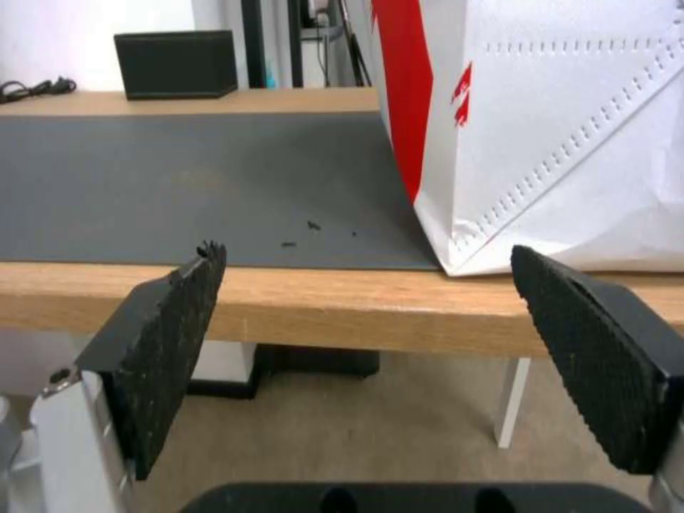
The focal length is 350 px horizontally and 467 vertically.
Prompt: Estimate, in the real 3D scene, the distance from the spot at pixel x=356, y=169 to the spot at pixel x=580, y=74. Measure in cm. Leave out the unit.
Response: 21.4

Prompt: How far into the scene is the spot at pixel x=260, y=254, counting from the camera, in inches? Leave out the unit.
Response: 9.3

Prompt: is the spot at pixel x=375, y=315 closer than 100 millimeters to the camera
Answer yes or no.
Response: no

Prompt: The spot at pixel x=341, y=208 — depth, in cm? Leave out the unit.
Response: 28.6

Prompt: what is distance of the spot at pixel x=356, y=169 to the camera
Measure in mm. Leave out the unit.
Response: 354

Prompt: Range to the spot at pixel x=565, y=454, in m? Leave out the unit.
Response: 1.016

